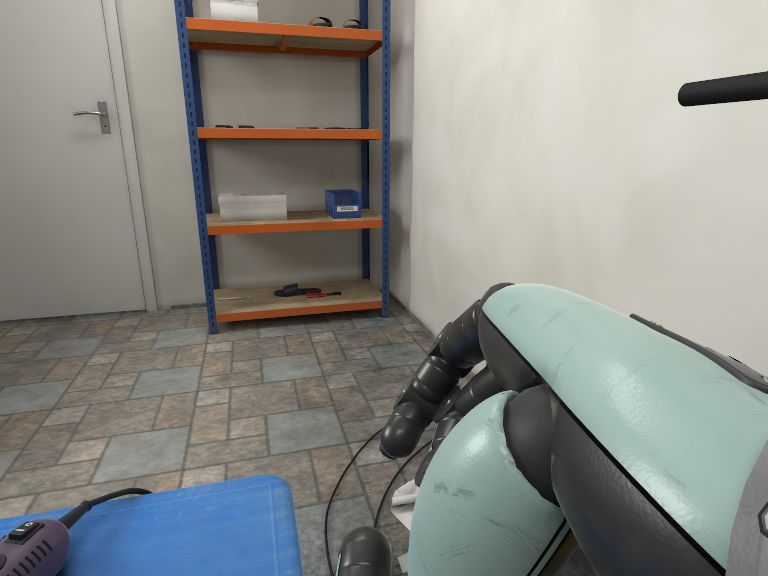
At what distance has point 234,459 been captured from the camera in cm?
139.0

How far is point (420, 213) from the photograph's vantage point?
2332mm

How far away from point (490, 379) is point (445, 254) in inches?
76.11

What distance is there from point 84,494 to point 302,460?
0.561 meters

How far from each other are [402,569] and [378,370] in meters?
0.962

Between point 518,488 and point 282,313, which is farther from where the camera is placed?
point 282,313

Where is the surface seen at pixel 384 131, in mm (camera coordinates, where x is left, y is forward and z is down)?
(-2, 2281, -742)

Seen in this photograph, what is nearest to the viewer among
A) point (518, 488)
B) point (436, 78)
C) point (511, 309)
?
point (518, 488)

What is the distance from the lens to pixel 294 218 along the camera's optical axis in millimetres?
2417

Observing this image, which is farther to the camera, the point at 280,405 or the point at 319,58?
the point at 319,58

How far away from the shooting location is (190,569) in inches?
17.08

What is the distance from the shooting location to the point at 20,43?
219.1cm

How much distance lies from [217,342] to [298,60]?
4.950ft

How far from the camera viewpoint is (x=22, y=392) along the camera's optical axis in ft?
5.801

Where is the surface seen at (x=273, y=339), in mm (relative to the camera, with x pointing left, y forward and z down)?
(519, 2261, 242)

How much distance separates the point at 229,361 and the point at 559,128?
5.030 ft

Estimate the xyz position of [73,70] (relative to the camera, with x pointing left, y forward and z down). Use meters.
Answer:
(1.466, 2.271, -1.027)

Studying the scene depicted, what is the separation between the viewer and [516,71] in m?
1.439

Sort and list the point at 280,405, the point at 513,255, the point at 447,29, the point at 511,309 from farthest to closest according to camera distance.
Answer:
the point at 447,29 > the point at 280,405 > the point at 513,255 > the point at 511,309

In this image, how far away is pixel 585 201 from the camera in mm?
1188

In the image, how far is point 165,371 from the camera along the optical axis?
1936 millimetres

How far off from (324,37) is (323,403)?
1684 mm
